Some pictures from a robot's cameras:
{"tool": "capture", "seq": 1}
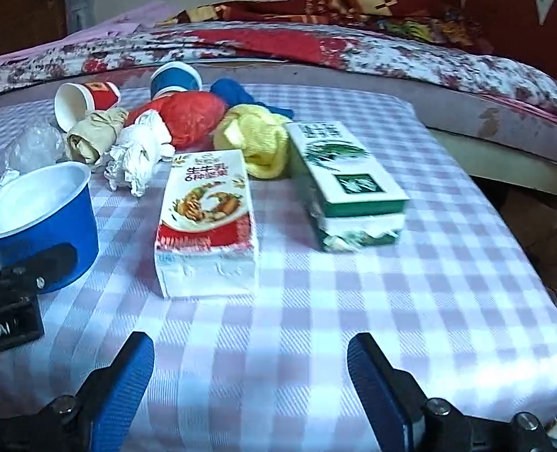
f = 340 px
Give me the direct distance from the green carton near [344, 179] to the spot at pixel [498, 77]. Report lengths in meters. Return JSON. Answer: {"answer_m": 0.693}
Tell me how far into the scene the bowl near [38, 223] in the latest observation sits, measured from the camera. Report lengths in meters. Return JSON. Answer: {"answer_m": 0.134}
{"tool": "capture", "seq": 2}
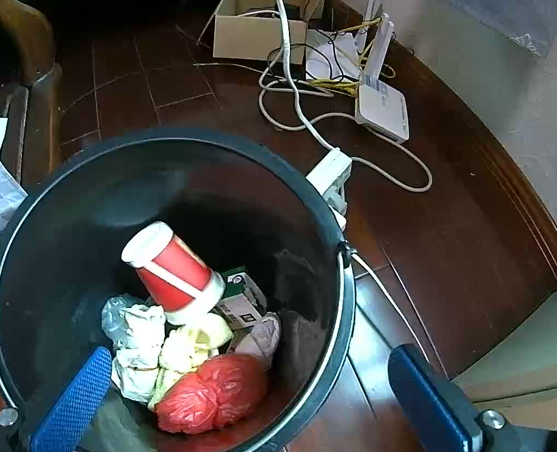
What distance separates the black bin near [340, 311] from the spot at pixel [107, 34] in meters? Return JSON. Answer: {"answer_m": 0.971}
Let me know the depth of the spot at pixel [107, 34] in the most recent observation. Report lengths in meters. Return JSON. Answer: {"answer_m": 0.748}
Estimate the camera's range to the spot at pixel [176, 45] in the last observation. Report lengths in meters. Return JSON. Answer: {"answer_m": 0.713}
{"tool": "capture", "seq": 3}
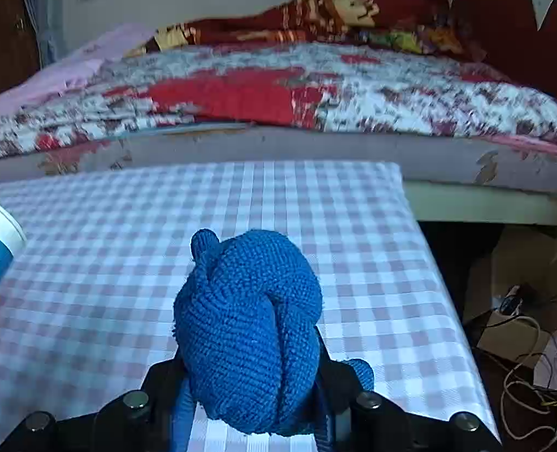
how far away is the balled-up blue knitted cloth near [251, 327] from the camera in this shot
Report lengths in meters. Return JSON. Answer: {"answer_m": 0.082}
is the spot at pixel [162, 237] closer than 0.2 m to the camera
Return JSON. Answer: {"answer": false}
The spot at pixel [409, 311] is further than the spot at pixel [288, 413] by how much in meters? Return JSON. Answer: {"answer_m": 0.197}
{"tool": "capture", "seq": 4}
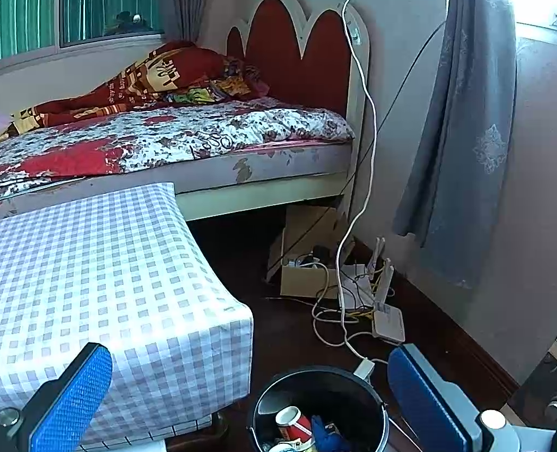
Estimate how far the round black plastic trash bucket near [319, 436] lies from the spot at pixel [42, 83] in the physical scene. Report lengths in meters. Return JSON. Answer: {"answer_m": 2.359}
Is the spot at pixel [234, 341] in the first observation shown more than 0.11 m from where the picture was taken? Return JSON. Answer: {"answer": true}
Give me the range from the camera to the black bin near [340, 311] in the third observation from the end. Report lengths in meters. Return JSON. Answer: {"answer_m": 0.174}
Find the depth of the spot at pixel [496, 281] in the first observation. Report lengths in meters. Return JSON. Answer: {"answer_m": 0.184}
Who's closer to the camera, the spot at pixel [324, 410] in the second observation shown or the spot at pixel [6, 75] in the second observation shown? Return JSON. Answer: {"answer": "spot at pixel [324, 410] in the second observation shown"}
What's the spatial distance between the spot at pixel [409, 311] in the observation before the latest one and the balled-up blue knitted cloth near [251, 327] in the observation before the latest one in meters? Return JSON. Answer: {"answer_m": 0.234}
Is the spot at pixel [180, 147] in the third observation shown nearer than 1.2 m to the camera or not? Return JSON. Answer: {"answer": true}
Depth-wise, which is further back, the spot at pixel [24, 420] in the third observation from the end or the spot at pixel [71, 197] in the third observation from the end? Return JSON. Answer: {"answer": "spot at pixel [71, 197] in the third observation from the end"}
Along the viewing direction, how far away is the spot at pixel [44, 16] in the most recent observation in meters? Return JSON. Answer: {"answer_m": 1.502}
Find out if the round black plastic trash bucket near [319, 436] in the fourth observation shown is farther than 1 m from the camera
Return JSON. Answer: {"answer": false}
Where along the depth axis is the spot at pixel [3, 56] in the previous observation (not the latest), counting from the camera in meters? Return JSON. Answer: {"answer_m": 1.448}
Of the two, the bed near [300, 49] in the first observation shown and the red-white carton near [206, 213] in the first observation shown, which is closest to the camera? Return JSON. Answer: {"answer": "red-white carton"}
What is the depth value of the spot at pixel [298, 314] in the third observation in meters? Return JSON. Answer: {"answer_m": 0.089}
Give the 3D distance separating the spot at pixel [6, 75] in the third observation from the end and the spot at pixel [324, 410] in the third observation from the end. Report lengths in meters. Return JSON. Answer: {"answer_m": 0.862}
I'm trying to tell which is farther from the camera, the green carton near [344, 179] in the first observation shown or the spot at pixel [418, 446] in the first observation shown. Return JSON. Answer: {"answer": "green carton near [344, 179] in the first observation shown"}
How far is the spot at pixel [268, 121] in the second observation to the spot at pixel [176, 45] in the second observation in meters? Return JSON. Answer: {"answer_m": 0.362}
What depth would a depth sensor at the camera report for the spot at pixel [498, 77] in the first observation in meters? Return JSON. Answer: {"answer_m": 0.595}
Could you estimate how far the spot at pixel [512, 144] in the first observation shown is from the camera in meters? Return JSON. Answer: {"answer_m": 0.652}
